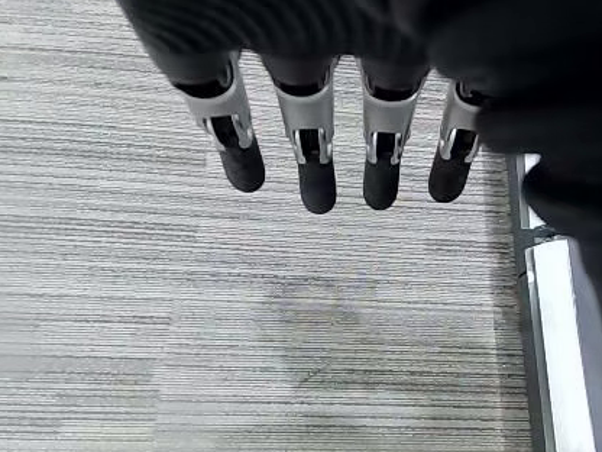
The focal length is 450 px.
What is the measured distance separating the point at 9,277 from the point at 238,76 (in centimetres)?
61.9

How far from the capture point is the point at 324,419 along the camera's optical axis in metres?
0.515

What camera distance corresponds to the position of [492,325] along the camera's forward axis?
1.759 feet

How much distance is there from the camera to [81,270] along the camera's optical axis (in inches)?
24.49

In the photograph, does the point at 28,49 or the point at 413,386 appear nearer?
the point at 413,386

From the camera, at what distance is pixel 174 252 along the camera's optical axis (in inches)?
24.38

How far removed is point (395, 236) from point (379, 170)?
433 millimetres

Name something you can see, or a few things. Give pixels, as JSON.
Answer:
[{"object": "pale metal rail", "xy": [563, 393]}]

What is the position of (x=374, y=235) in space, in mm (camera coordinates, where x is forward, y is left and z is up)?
(599, -98, -12)

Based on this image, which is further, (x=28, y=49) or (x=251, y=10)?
(x=28, y=49)

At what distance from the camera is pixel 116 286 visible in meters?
0.610

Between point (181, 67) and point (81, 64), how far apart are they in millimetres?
733

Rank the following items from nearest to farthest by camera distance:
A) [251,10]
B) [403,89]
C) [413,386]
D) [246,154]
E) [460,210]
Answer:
[251,10]
[403,89]
[246,154]
[413,386]
[460,210]

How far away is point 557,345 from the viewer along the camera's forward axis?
0.384 m

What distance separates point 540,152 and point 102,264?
2.079ft

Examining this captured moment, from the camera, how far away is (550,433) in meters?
0.361

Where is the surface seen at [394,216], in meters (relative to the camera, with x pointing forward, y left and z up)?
(0.607, -0.126, 0.013)

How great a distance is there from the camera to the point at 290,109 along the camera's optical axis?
5.78 inches
